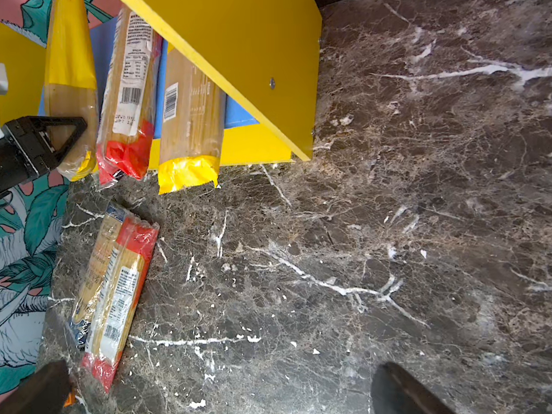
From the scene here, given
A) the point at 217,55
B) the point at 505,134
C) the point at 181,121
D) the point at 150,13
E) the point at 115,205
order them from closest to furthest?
the point at 150,13 → the point at 217,55 → the point at 181,121 → the point at 505,134 → the point at 115,205

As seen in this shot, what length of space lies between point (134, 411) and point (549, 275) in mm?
572

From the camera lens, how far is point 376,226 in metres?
0.392

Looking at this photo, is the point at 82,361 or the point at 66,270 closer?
the point at 82,361

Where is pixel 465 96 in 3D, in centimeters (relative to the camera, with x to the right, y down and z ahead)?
(20.1, -11.3, 37.9)

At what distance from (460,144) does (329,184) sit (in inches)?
5.58

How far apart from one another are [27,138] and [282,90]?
301 mm

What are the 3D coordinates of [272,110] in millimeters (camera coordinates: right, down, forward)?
(-6, -94, 323)

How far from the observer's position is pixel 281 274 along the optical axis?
427 millimetres

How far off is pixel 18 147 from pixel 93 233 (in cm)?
33.9

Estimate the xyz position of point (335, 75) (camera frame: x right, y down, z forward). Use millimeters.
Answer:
(77, -170, 444)

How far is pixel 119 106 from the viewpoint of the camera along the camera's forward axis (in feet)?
1.149

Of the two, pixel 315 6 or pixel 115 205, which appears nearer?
pixel 315 6

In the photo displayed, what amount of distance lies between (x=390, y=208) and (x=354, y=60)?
0.634ft

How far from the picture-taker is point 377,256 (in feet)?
1.265

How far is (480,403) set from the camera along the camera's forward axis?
0.334m

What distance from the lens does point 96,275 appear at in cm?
53.4

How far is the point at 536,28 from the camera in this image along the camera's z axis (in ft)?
1.200

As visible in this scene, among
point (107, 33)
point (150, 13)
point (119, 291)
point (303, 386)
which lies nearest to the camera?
point (150, 13)

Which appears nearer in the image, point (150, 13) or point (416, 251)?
point (150, 13)

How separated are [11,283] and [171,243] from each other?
456 mm

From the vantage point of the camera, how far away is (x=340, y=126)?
429mm

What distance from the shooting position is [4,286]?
1.962 ft
